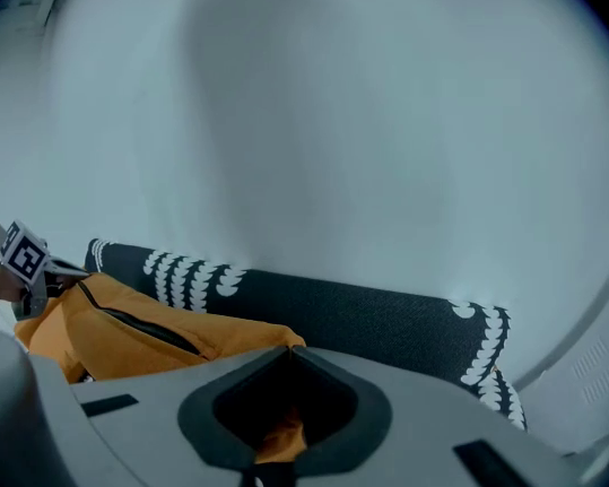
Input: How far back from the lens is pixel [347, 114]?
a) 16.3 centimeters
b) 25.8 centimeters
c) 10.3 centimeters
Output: a) 16.3 centimeters
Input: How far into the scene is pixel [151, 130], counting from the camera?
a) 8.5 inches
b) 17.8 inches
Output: a) 8.5 inches
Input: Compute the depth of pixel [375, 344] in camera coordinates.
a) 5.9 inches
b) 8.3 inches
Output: b) 8.3 inches
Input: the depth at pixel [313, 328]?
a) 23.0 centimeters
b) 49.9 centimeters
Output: a) 23.0 centimeters
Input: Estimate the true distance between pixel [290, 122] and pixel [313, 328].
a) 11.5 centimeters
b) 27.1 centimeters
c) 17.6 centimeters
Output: b) 27.1 centimeters
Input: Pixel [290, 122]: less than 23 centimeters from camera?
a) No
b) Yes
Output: b) Yes
